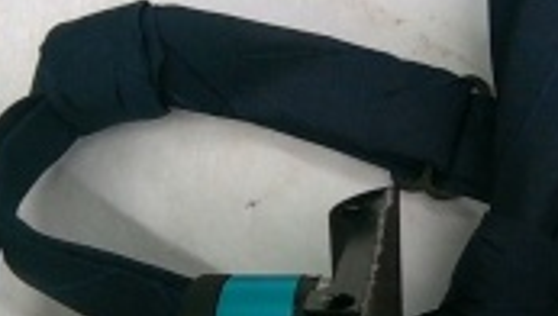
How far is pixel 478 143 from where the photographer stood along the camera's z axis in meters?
0.112

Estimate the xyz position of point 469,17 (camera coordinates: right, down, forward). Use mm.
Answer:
(34, -25, 124)

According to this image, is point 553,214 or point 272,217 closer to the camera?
point 553,214

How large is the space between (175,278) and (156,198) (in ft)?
0.107

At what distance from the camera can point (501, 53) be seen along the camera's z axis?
0.100 m

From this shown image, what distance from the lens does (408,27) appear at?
0.126 meters

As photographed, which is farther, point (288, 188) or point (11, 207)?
point (288, 188)

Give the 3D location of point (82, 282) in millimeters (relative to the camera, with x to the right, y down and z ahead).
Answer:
(-26, 17, 101)

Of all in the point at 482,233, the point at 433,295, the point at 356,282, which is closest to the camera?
the point at 356,282

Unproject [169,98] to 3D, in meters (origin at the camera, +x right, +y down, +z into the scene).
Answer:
(-0.018, -0.010, 0.128)

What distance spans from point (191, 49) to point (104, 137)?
26 millimetres

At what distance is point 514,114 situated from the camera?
9.3 centimetres

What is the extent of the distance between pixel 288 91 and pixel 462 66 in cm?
3.1

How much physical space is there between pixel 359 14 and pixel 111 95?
4.5 cm

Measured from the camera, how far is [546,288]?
88 millimetres

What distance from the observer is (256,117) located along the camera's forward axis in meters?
0.126

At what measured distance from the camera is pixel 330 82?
120mm

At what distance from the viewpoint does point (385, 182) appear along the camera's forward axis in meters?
0.120

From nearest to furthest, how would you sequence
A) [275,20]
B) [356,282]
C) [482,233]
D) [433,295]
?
[356,282], [482,233], [433,295], [275,20]

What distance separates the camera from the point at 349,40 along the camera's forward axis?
12.9 centimetres

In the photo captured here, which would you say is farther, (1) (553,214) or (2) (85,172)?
(2) (85,172)

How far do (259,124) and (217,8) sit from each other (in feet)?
0.083
